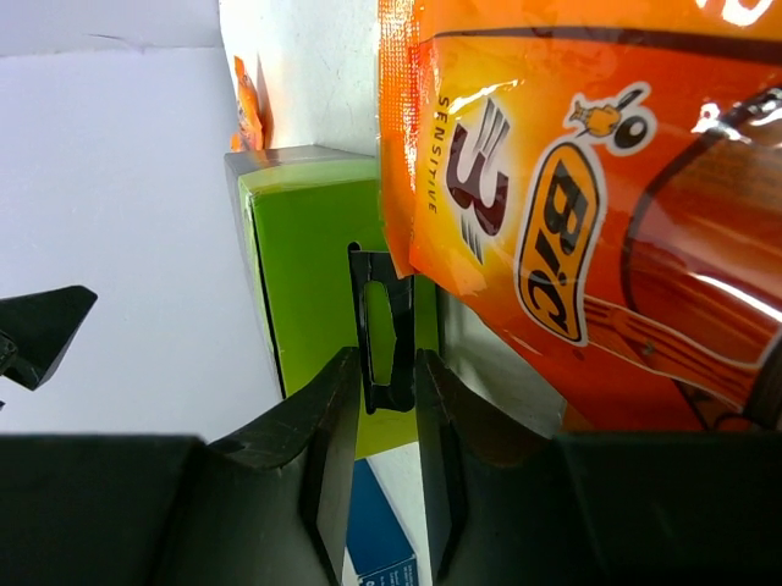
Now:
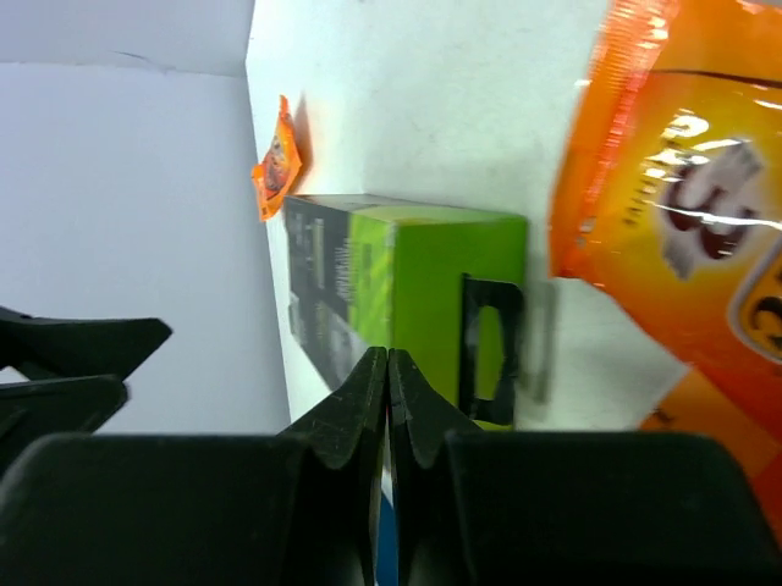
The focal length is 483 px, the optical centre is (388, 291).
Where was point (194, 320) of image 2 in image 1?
[199, 297]
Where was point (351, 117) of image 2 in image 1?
[289, 72]
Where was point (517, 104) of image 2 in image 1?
hidden
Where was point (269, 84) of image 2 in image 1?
[237, 50]
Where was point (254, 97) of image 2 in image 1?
[231, 65]
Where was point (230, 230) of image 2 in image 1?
[225, 204]
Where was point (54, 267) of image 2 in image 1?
[59, 258]
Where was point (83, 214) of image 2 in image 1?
[80, 203]
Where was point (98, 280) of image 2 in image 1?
[102, 266]
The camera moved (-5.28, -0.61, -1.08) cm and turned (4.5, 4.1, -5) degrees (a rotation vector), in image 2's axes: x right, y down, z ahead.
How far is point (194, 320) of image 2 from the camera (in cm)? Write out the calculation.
In image 1: (199, 297)
Lens distortion: small
With the camera's turn undone = (199, 297) rotated by (-4.5, -4.1, 5) degrees = (156, 317)
Parallax in x = 156 - 194 = -38 px
Pixels from centre = 156 - 388 = -232 px
Depth = (focal length · move right - pixels from centre · move ahead) / parallax = (483 · (-5.28) - (-232) · (-1.08)) / (-38) = (-2550.24 - 250.56) / (-38) = -2800.8 / (-38) = 73.7 cm
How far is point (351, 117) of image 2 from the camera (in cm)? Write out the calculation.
In image 1: (289, 72)
Lens distortion: small
With the camera's turn undone = (289, 72) rotated by (-4.5, -4.1, 5) degrees = (274, 104)
Parallax in x = 274 - 351 = -77 px
Pixels from centre = 274 - 388 = -114 px
Depth = (focal length · move right - pixels from centre · move ahead) / parallax = (483 · (-5.28) - (-114) · (-1.08)) / (-77) = (-2550.24 - 123.12) / (-77) = -2673.36 / (-77) = 34.7 cm
